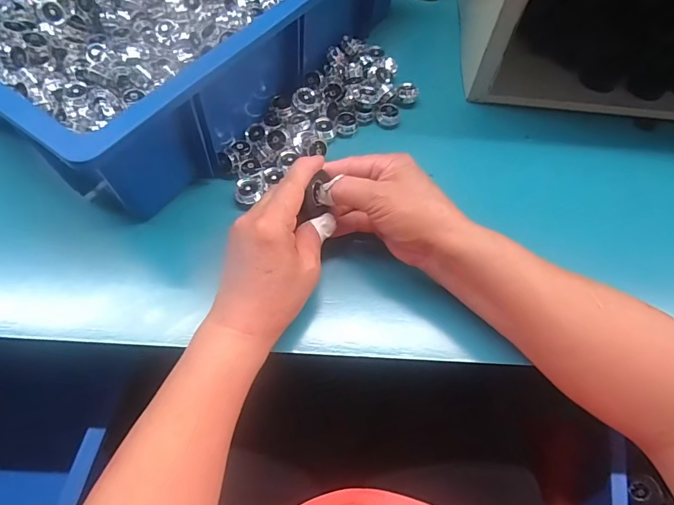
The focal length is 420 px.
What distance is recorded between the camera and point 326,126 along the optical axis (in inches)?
16.62

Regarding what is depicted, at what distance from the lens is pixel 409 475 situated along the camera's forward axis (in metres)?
0.49

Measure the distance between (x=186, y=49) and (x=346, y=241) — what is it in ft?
0.80

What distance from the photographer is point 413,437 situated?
51.7 centimetres

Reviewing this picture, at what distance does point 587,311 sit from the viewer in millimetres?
272

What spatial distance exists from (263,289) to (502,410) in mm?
410

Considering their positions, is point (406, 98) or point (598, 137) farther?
point (598, 137)

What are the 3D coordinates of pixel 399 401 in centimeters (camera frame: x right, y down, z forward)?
(8.0, 19.1, 53.2)

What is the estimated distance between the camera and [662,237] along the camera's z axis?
97.4 cm

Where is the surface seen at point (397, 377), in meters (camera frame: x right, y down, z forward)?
(0.079, 0.163, 0.540)

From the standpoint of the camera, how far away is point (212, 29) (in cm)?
42.6

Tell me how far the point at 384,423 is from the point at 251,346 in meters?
0.31

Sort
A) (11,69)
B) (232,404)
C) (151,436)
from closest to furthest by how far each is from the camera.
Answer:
1. (151,436)
2. (232,404)
3. (11,69)

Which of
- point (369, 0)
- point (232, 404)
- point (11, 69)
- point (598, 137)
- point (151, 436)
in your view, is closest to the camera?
point (151, 436)

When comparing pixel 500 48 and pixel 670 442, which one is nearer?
pixel 670 442

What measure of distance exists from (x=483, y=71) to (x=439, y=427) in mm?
418

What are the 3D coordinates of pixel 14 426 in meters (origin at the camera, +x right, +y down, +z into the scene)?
(-0.387, 0.209, 0.499)

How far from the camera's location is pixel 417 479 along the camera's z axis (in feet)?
1.59

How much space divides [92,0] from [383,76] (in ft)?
1.11

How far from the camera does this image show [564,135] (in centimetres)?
60.0

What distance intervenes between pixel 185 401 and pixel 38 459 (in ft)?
1.30

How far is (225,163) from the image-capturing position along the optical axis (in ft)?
1.26

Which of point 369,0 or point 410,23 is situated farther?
point 410,23
